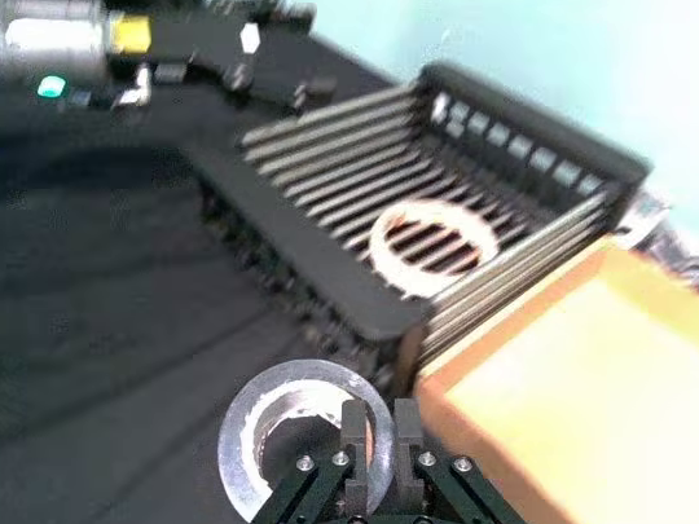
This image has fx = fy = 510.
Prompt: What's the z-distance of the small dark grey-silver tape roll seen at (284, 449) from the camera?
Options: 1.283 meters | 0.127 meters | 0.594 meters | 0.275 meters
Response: 0.275 meters

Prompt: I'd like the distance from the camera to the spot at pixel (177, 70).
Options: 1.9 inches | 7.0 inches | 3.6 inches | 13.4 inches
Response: 13.4 inches

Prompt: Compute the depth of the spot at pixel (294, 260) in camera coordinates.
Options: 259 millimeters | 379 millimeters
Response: 259 millimeters

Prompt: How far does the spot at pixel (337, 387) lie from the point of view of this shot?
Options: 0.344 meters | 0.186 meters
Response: 0.186 meters

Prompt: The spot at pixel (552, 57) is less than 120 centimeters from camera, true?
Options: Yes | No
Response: Yes

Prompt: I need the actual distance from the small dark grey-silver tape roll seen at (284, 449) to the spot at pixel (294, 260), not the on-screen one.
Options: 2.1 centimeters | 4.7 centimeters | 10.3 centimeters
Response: 10.3 centimeters

